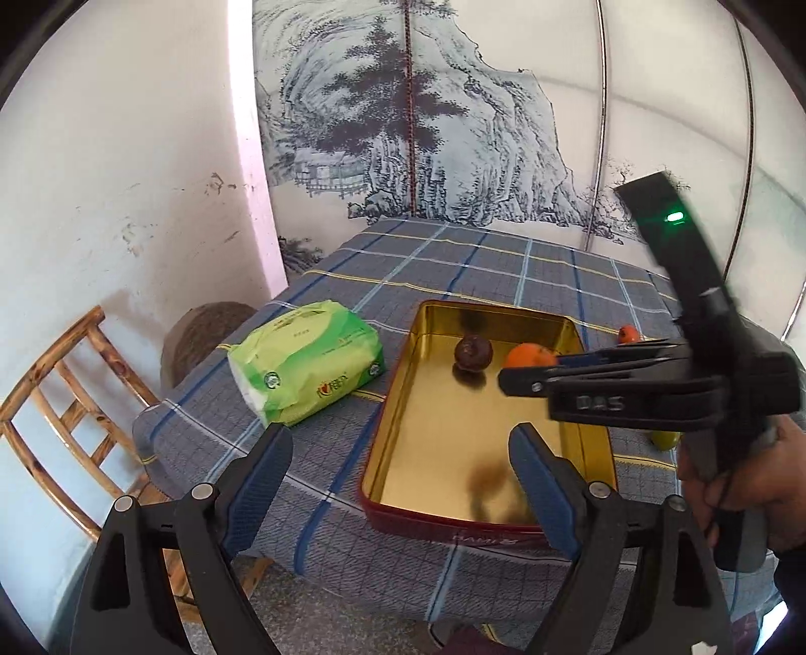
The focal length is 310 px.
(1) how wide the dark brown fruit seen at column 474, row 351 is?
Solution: 3.9 centimeters.
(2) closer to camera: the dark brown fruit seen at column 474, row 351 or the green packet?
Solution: The green packet.
